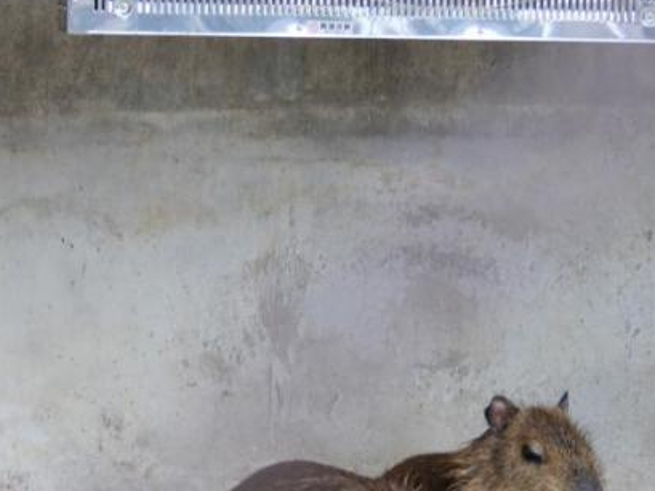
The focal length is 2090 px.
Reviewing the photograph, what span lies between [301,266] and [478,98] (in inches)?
28.4

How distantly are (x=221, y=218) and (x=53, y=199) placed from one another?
48 cm

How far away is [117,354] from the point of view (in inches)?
242

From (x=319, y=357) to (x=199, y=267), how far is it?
1.46ft

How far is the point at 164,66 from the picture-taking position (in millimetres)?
6061

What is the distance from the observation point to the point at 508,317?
6295 millimetres

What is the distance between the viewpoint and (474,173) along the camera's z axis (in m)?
6.24

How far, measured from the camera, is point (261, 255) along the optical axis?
6.16 metres

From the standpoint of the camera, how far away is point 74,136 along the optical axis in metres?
6.05

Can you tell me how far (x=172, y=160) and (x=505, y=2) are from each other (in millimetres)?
2060

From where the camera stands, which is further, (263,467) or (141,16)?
(263,467)

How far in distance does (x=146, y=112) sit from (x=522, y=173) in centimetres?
113

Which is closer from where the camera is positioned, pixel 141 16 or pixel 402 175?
pixel 141 16

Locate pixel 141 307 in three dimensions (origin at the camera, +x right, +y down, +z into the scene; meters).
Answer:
(-0.54, 0.18, 6.13)

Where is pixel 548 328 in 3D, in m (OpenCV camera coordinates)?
(0.67, 0.25, 6.32)

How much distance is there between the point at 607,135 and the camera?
6.29 meters

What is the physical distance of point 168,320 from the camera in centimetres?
615

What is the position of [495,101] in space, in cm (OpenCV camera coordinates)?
(50, -43, 622)

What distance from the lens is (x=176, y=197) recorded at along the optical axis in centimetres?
610

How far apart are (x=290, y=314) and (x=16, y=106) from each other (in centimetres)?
99
